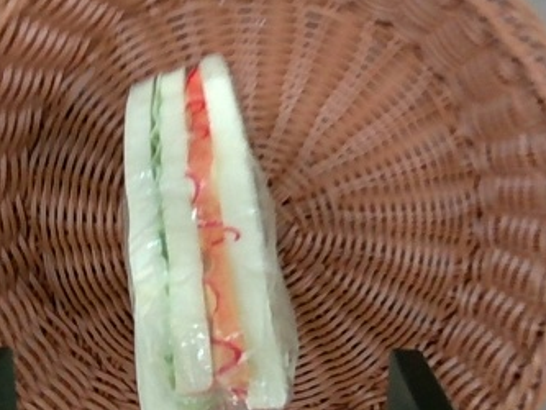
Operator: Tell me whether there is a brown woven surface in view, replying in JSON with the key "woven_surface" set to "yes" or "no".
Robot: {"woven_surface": "yes"}
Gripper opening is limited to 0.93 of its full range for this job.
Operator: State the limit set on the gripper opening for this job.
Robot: 0.93 of its full range
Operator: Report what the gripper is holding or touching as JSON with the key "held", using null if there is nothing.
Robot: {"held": null}
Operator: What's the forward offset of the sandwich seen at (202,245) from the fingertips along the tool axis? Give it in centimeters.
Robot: 6.5 centimeters.
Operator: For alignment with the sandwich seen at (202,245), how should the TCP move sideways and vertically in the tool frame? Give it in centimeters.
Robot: 0.6 centimeters to the left, then 1.0 centimeters up.
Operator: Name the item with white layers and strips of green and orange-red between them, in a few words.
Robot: a wrapped sandwich
